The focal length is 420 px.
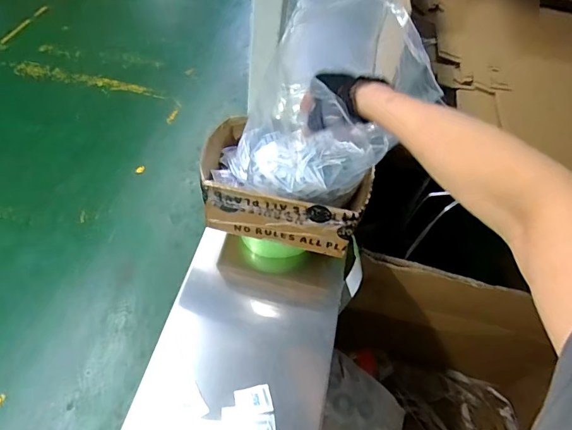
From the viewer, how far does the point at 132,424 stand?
502 mm

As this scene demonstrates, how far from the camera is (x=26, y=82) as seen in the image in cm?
89.7

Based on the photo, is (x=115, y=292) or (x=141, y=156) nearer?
(x=115, y=292)

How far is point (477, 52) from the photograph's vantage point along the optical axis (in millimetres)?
1036

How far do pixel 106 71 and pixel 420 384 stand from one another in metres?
1.214

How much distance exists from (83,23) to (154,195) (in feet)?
1.957

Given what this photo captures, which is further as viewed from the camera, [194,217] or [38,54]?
[38,54]

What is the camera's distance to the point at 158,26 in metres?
1.070

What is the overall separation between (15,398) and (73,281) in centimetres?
17.0

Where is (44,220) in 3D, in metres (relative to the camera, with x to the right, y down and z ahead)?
(-0.404, 0.009, 0.697)

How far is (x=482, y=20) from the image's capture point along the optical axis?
3.803 feet

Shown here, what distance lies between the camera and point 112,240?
69.0cm

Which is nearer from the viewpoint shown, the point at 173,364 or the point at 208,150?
the point at 173,364

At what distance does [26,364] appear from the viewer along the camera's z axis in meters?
0.559

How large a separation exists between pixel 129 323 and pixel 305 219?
0.977 feet

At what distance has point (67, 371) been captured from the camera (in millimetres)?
555

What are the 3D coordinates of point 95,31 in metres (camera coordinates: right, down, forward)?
(-0.470, -0.453, 1.029)

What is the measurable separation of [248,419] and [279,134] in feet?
1.237

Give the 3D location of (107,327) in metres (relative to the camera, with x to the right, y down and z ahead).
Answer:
(-0.257, 0.162, 0.597)

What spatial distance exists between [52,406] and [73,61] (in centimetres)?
76.7

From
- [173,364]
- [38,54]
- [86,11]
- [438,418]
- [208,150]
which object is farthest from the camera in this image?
[438,418]

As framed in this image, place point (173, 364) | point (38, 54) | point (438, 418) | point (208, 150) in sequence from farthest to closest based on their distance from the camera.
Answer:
1. point (438, 418)
2. point (38, 54)
3. point (208, 150)
4. point (173, 364)

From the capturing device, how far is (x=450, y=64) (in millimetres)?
1050
